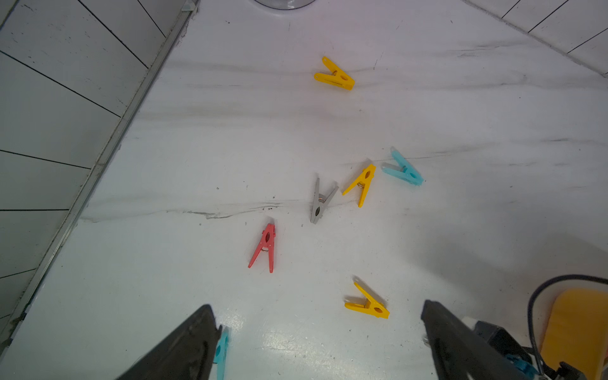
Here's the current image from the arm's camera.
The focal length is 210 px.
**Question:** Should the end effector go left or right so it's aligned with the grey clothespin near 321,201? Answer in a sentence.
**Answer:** The answer is right.

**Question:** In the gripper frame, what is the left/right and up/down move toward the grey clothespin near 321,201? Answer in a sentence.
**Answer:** You'd move 0.5 inches right and 2.0 inches down.

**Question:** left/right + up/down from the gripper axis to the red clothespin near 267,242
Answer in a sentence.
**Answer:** It's 2.2 inches left and 3.3 inches down.

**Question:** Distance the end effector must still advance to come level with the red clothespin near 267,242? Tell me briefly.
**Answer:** Still 5.7 inches.

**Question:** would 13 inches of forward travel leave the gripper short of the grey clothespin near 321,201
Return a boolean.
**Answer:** False

